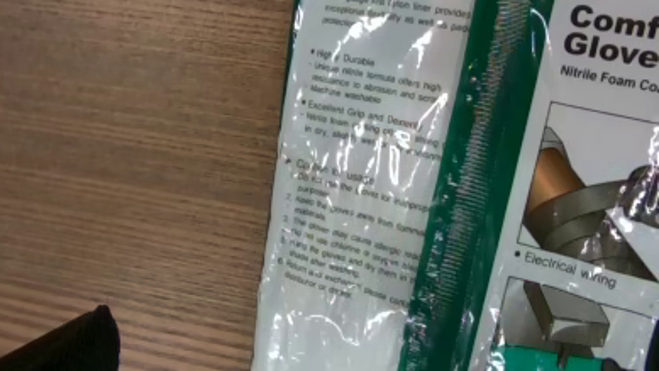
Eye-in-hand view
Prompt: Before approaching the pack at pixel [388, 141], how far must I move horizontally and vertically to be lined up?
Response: 0.1 in right; 0.2 in up

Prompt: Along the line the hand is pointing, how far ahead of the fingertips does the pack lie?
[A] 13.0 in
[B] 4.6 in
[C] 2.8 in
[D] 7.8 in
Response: C

